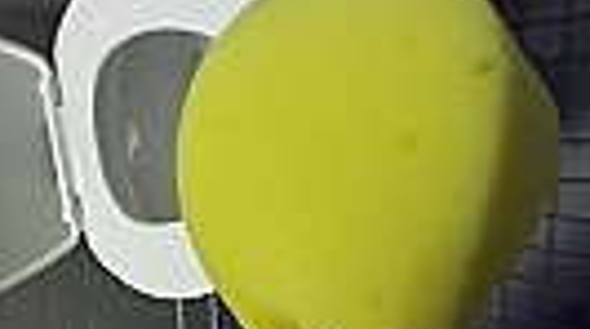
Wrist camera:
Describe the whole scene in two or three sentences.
A large yellow sponge with a few small pits fills much of the view, close to the camera. Behind it is a white toilet with its seat and bowl visible, appearing sideways in the picture. Dark tiles with a grid of lines surround it.
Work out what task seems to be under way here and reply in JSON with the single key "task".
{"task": "cleaning a toilet with a sponge"}
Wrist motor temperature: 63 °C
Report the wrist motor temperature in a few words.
63 °C
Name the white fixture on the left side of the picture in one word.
Toilet
Distance of point (73,131) relative to the seat at (135,260)? Roughly is fine.
0.21 m
Find the depth of point (37,15). Roughly is fine.
0.73 m
